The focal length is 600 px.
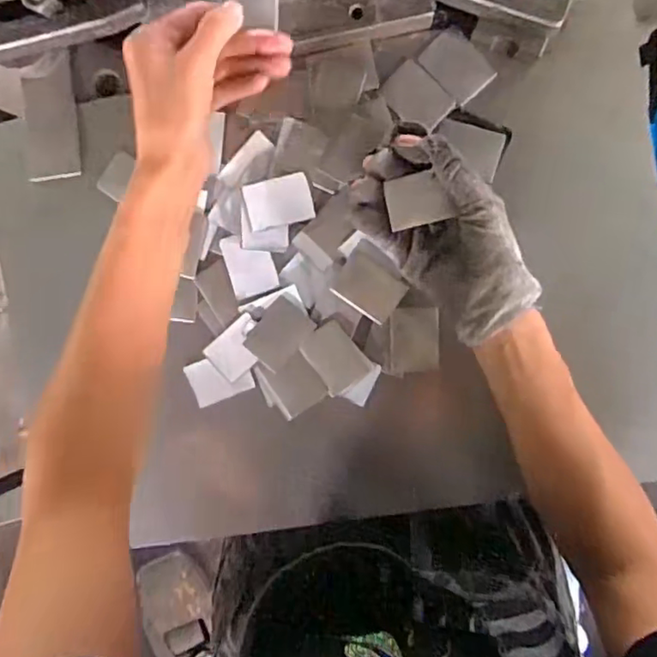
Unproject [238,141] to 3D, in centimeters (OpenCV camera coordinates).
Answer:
(-6.7, -14.0, 44.4)

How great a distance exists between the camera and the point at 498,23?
410mm

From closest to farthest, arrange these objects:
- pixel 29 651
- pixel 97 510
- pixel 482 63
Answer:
pixel 29 651
pixel 97 510
pixel 482 63

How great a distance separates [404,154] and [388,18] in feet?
0.349

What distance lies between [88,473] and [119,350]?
0.066 metres

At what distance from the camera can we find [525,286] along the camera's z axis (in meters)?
0.371

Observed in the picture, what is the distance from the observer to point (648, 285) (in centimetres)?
44.9

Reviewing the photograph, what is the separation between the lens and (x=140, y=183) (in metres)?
0.322

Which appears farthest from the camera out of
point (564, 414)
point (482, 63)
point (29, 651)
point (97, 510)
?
point (482, 63)

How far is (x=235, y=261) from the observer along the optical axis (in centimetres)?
44.6

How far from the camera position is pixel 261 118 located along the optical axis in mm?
443

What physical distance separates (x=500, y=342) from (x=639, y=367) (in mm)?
160

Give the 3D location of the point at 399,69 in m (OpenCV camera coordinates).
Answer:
(0.052, -0.190, 0.435)

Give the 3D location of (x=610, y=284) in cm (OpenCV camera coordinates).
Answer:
(22.4, -3.5, 47.9)

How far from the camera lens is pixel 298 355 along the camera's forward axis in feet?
1.473

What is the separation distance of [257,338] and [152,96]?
18.8 centimetres

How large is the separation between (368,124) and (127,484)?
0.953ft

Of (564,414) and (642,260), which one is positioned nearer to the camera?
(564,414)

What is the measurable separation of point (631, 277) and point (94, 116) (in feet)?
1.420

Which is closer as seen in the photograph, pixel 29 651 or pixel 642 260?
pixel 29 651

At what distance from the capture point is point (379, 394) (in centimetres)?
47.8

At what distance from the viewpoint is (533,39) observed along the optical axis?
40.8 cm
